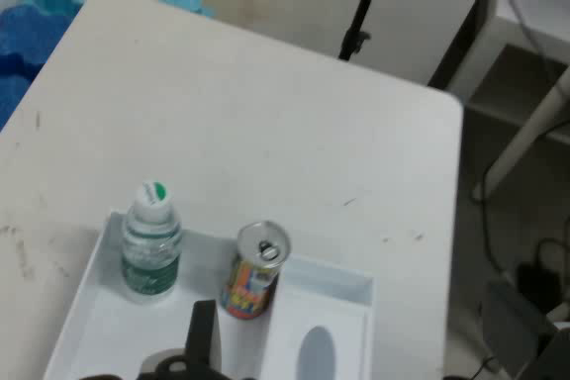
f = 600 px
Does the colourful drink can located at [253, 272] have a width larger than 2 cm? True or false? True.
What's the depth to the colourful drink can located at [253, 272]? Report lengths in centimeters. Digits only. 59
